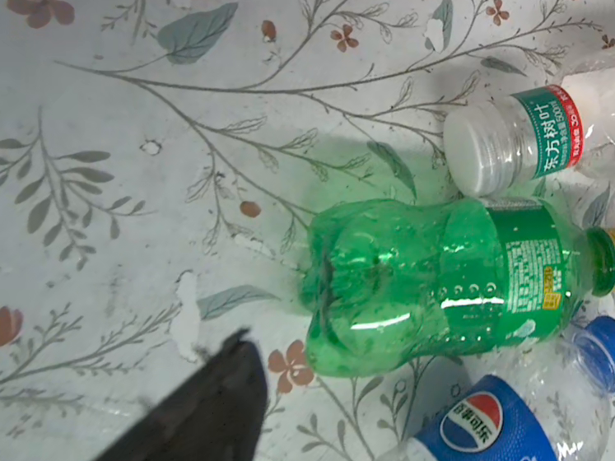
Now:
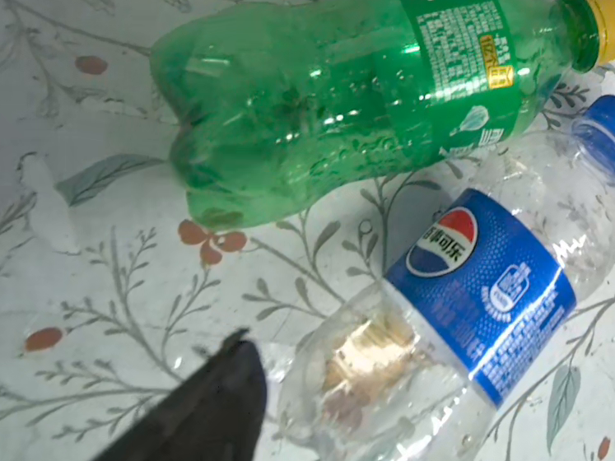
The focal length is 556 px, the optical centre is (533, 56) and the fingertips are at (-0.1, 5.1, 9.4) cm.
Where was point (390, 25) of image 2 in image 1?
[483, 242]
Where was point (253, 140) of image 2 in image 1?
[370, 307]
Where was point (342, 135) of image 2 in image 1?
[435, 320]
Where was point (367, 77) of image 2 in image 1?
[461, 279]
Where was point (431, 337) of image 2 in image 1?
out of view
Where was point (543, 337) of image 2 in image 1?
out of view
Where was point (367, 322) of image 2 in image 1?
out of view
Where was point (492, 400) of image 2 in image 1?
out of view
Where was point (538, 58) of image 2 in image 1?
[576, 286]
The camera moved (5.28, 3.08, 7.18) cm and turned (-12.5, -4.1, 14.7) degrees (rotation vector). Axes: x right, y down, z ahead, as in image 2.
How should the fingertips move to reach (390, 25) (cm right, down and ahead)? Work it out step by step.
Match in image 1: (483, 242)
Lens distortion: small
Without the rotation = (483, 242) rotated by (12.5, 4.1, -14.7) degrees = (555, 117)
Shift in x = 555 - 390 = 165 px
Pixels from centre = 555 - 533 = 22 px
Depth = (focal length × move right - pixels from centre × move ahead) / shift = (556 × 5.28 - 22 × 7.18) / 165 = (2935.68 - 157.96) / 165 = 2777.72 / 165 = 16.8 cm
Right of the camera = (x - centre x) × depth / focal length = (390 - 533) × 16.8 / 556 = -4.3 cm
Down from the camera = (y - centre y) × depth / focal length = (25 - 56) × 16.8 / 556 = -0.9 cm
Offset = (right, down, depth) - fingertips = (-4.3, -0.9, 16.8) - (-0.1, 5.1, 9.4) = (-4.2, -6.0, 7.4) cm
If I closed now, would that point be between the fingertips? no
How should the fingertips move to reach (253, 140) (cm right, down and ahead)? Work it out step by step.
Match in image 1: (370, 307)
Lens distortion: small
Without the rotation = (370, 307) rotated by (12.5, 4.1, -14.7) degrees = (470, 195)
Shift in x = 470 - 253 = 217 px
Pixels from centre = 470 - 533 = -63 px
Depth = (focal length × move right - pixels from centre × move ahead) / shift = (556 × 5.28 - (-63) × 7.18) / 217 = (2935.68 - (-452.34)) / 217 = 3388.02 / 217 = 15.6 cm
Right of the camera ≈ -7.8 cm
Down from the camera ≈ 2.2 cm
Offset = (right, down, depth) - fingertips = (-7.8, 2.2, 15.6) - (-0.1, 5.1, 9.4) = (-7.7, -2.9, 6.2) cm
If I closed now, would that point be between the fingertips? no
